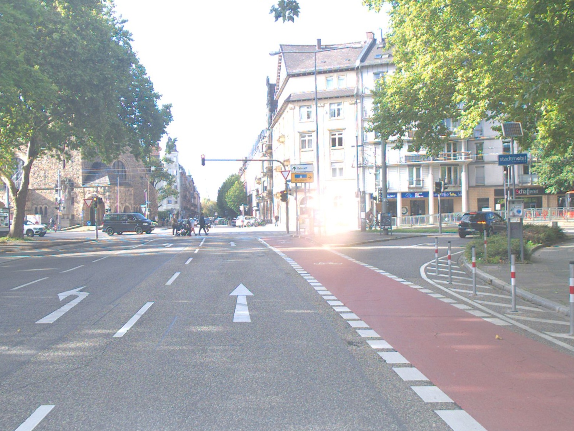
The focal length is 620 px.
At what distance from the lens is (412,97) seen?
105 ft

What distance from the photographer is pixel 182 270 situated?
1739 centimetres

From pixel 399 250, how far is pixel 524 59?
14.5 meters

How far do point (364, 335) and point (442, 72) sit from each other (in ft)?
76.2

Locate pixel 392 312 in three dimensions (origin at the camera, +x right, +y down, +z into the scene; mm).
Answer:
(1697, 1489, 10150)

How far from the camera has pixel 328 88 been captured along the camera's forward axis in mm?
78366

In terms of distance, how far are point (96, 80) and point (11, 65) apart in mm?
9021

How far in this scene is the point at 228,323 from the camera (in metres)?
8.89

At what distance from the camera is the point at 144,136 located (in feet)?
148

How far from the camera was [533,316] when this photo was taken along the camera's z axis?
31.8ft

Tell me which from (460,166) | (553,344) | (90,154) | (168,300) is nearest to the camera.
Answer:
(553,344)

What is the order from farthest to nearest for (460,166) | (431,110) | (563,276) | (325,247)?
(460,166) → (431,110) → (325,247) → (563,276)

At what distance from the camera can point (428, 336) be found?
8193 millimetres

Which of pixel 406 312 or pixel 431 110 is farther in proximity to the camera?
pixel 431 110

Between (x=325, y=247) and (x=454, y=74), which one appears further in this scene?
(x=454, y=74)

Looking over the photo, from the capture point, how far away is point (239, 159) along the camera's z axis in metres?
48.7

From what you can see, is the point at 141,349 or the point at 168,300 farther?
the point at 168,300

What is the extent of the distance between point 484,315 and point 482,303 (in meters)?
1.29

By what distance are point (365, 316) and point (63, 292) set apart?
6.37 meters

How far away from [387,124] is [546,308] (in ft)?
77.4

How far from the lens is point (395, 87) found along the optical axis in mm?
30466

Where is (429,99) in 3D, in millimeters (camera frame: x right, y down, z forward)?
(7493, -5810, 33029)

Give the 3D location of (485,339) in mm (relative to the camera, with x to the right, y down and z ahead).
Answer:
(2517, 1493, 8000)
